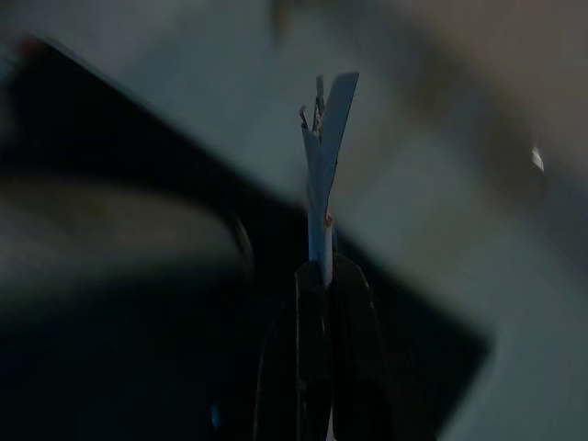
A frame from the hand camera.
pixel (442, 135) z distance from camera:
86.5 cm
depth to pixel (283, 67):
91.1 cm
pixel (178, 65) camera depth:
95.8 cm
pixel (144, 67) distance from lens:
97.6 cm
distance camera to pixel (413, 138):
86.8 cm
